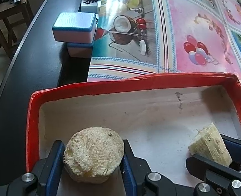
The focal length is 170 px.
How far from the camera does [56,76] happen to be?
0.16 m

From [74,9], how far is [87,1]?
0.03 m

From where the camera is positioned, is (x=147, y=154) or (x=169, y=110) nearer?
(x=147, y=154)

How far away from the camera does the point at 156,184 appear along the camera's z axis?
0.246 ft

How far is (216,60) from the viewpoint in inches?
8.07

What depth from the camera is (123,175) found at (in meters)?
0.10

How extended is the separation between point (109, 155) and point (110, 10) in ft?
0.53

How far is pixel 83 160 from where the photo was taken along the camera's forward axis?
9.4 centimetres

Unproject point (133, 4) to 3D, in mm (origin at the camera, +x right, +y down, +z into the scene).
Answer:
(20, -114, 188)

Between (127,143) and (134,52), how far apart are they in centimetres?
9.3

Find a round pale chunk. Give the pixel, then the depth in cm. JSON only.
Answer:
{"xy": [94, 158], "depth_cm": 9.6}

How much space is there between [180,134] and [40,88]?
14.0 cm

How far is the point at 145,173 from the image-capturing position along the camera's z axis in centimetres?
8.5

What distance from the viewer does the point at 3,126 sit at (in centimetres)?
13.1

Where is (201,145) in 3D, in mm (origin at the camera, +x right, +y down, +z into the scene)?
(63, 35, 117)

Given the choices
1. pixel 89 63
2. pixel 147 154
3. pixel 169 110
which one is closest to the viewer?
pixel 147 154

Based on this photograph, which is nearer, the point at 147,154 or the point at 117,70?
the point at 147,154

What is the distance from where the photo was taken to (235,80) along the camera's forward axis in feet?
0.51
